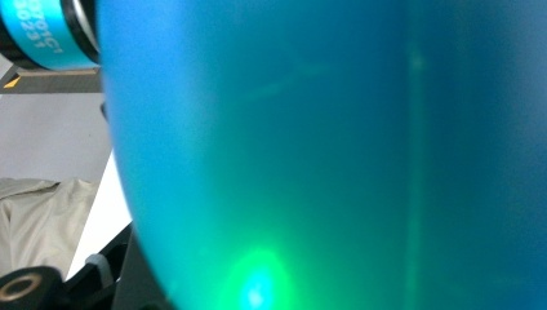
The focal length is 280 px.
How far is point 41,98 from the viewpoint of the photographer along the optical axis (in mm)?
1420

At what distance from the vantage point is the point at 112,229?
8.59 inches

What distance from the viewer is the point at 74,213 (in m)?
0.359

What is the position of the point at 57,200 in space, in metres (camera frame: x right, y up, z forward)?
(-0.288, -0.062, 0.372)

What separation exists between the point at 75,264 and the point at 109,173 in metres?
0.076

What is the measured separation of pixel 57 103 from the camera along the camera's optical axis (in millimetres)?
1395

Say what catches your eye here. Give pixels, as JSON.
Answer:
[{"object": "blue wall", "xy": [336, 144]}]

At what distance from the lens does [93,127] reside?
1.289 metres

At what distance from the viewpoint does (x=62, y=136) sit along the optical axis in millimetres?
1253

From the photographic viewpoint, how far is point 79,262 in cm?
20.7

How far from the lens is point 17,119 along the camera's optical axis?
133.5 cm

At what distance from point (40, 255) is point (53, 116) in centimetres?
130.0

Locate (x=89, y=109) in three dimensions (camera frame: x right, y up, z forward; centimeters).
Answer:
(-90.0, 22.3, 136.7)
